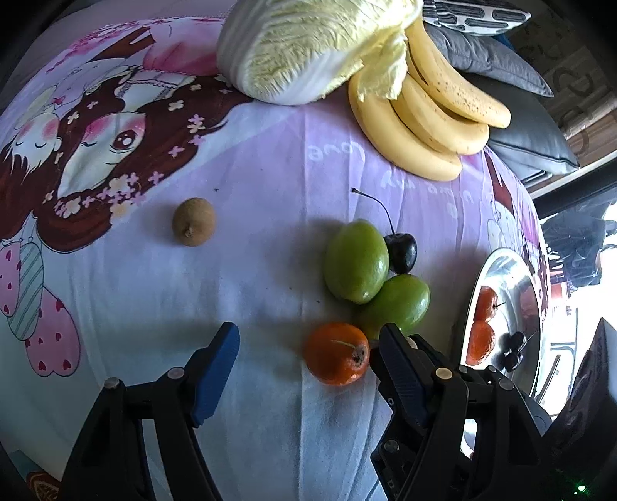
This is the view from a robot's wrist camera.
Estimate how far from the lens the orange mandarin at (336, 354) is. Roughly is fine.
0.12 metres
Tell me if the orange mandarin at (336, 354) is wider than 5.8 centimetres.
No
